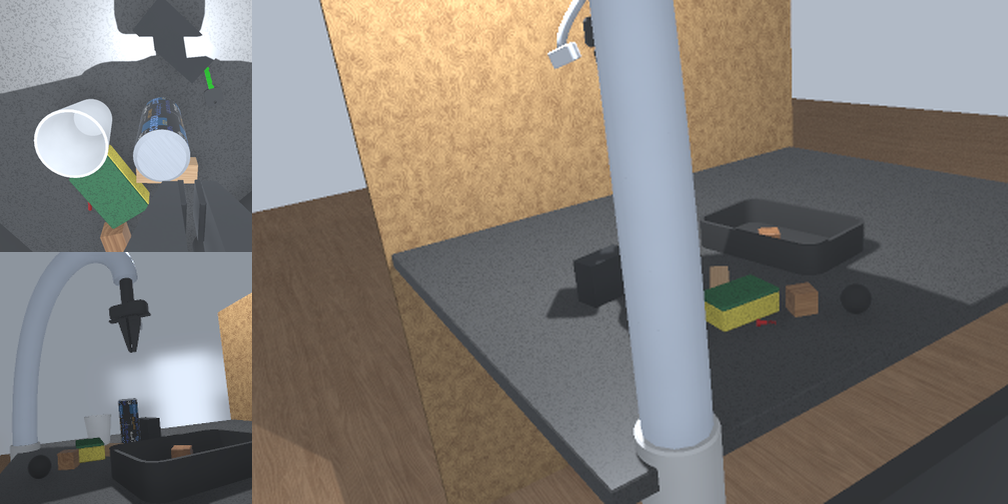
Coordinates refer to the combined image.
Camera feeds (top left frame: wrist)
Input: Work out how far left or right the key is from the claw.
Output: right 2.3 inches
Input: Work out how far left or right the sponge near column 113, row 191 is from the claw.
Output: left 2.9 inches
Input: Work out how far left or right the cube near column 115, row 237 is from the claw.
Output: left 3.0 inches
